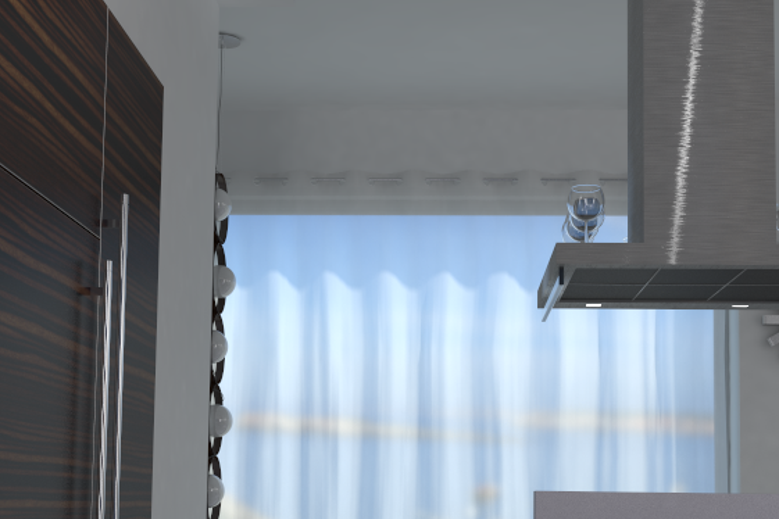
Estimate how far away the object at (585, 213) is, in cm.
413.1
